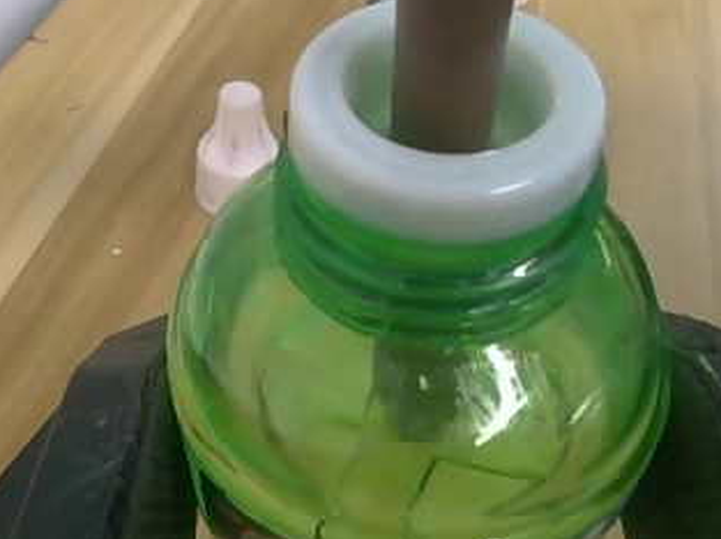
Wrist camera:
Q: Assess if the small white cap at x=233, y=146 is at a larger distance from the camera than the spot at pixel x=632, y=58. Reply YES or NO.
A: NO
